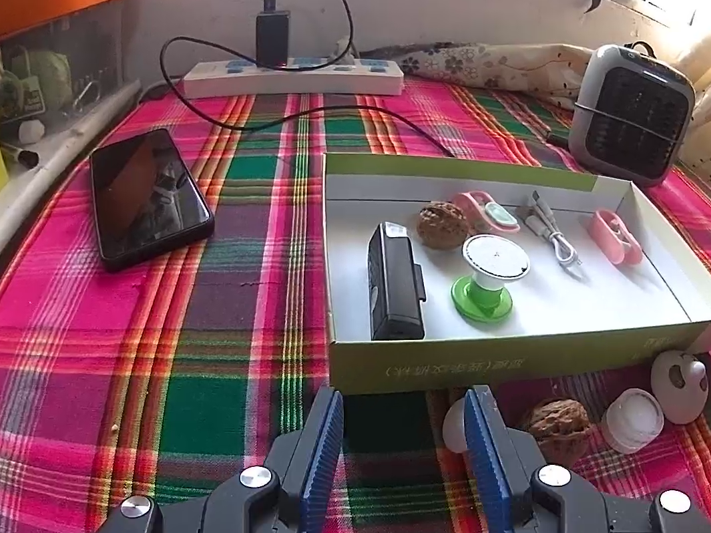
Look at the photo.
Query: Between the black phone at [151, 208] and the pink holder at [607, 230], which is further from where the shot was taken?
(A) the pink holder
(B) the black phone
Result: A
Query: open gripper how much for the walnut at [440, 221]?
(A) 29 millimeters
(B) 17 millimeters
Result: A
